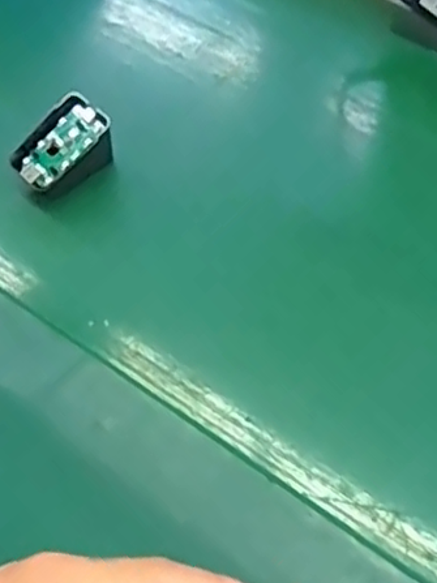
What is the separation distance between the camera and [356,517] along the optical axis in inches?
15.48

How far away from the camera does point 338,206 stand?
28.40 inches

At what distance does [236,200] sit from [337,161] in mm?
103

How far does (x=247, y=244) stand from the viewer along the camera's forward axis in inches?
28.95

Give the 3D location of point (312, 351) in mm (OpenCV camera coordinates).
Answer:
(98, 62, 749)

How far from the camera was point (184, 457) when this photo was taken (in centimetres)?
40.9

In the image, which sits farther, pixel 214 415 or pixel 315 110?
pixel 315 110

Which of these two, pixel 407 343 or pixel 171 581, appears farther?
pixel 407 343

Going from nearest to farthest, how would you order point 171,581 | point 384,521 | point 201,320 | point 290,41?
point 171,581, point 384,521, point 290,41, point 201,320

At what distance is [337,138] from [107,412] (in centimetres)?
39.0

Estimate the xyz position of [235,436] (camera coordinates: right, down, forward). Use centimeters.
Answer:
(1.0, 8.5, 42.3)

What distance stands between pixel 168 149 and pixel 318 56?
16.0 cm

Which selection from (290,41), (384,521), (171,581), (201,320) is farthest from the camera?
(201,320)

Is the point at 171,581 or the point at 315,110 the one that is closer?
the point at 171,581

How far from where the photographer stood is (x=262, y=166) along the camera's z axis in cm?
71.1

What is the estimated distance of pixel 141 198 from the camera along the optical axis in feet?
2.338

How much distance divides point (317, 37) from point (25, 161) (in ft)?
0.996

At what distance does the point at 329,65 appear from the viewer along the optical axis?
0.680 m

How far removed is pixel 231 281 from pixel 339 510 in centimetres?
37.8

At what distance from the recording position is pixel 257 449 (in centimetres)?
41.8

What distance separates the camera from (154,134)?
0.696 m

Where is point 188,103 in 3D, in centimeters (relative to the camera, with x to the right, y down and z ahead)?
(-2.7, -17.1, 68.8)

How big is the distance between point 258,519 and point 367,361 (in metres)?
0.376
